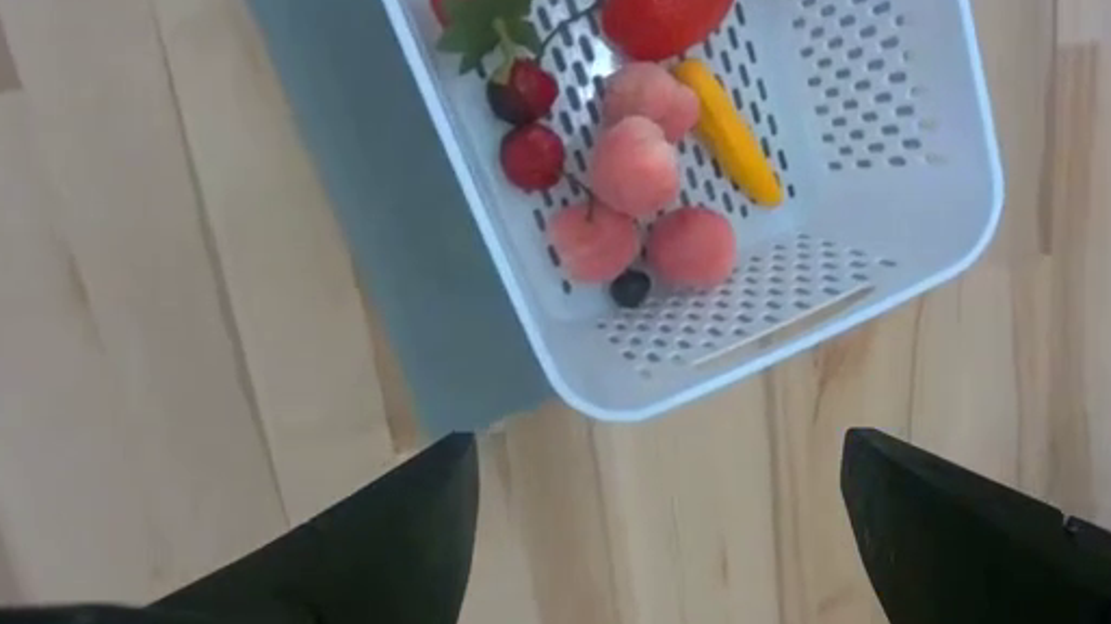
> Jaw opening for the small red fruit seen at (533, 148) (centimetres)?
roughly 2cm
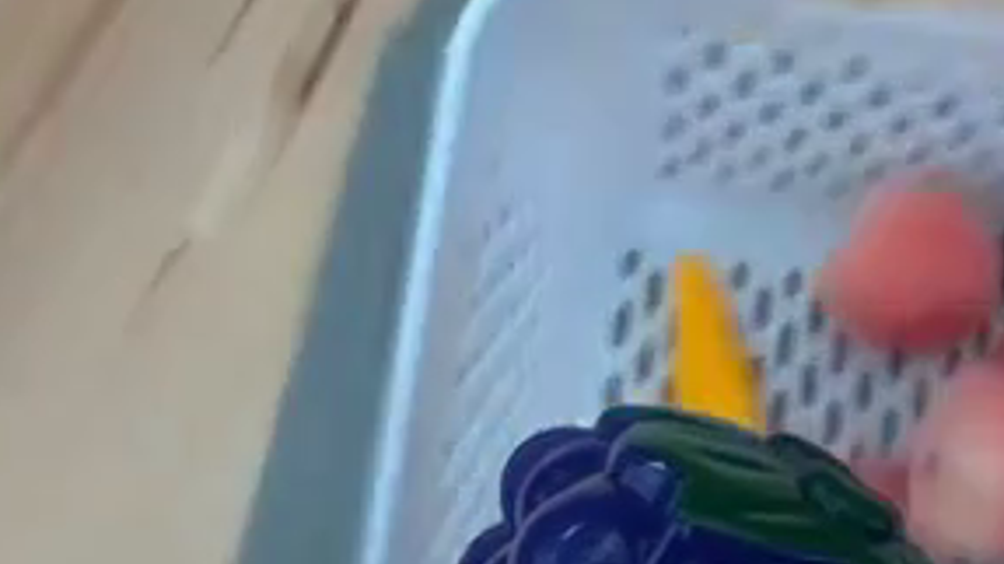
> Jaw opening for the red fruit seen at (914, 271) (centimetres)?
roughly 3cm
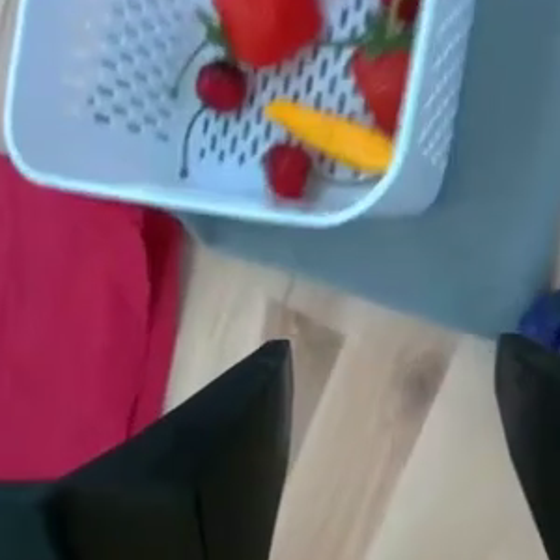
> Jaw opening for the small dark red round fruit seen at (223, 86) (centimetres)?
roughly 2cm
